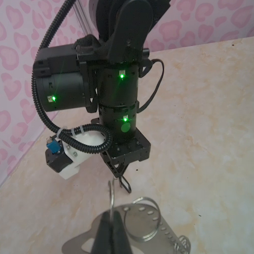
In camera coordinates, the surface at <247, 231> has a depth of 27.7 centimeters.
From where the picture was taken, the surface at <117, 48> is about 17.0 centimeters away.
The direct distance between the surface at <167, 133> and the surface at <243, 167> works out to 16.2 centimeters.
Comparing how far the surface at <83, 190> and the surface at <243, 167> are from the camera, the farther is the surface at <83, 190>.
Straight-line distance, the surface at <197, 214> to the surface at <83, 190>: 24.3 centimeters.
The depth of the surface at <167, 133> is 44.0 centimeters.
